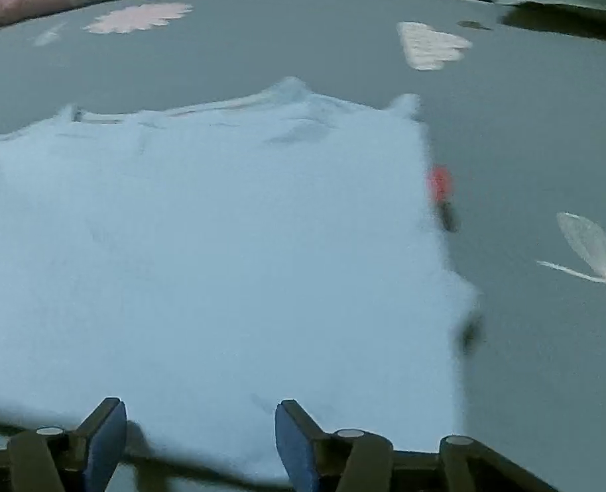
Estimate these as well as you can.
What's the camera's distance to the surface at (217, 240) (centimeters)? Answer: 24.5
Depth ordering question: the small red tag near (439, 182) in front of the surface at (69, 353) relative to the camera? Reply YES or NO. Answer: NO
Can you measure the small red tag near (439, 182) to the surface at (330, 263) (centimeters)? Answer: 7.9
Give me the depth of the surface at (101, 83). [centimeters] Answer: 43.0
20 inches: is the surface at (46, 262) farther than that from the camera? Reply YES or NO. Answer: NO
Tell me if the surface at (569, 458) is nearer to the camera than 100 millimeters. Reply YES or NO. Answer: NO
